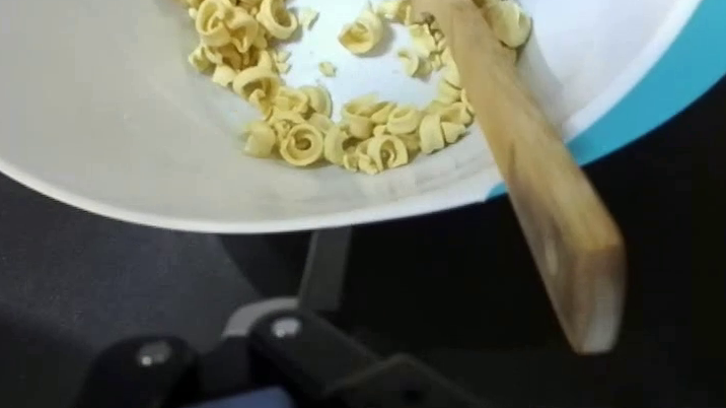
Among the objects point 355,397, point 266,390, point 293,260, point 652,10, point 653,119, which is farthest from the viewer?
point 293,260

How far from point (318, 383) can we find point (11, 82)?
0.698ft

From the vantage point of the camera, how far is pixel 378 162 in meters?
0.343

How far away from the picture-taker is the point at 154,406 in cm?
9.9

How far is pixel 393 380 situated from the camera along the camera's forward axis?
0.096m

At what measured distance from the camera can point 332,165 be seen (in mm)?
357

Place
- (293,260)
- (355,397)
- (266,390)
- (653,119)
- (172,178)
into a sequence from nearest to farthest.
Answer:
1. (355,397)
2. (266,390)
3. (653,119)
4. (172,178)
5. (293,260)

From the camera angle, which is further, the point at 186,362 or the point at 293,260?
the point at 293,260

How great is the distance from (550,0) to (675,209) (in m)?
0.113

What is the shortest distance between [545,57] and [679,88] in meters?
0.139

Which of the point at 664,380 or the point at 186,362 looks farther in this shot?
the point at 664,380

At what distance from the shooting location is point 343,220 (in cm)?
19.5

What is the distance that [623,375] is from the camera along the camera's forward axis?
32.4cm

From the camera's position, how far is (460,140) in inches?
13.25

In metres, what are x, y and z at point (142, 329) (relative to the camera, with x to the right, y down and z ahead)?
(-0.107, 0.061, 0.373)

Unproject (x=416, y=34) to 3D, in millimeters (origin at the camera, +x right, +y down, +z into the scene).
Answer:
(27, -84, 365)

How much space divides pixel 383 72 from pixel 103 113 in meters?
0.134

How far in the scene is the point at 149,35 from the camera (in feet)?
1.185

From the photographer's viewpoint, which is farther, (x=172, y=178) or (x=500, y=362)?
(x=500, y=362)

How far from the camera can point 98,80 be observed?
0.317 metres

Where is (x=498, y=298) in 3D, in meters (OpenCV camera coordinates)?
(0.063, 0.044, 0.343)

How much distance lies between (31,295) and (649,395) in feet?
0.989

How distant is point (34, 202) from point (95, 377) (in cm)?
32.4
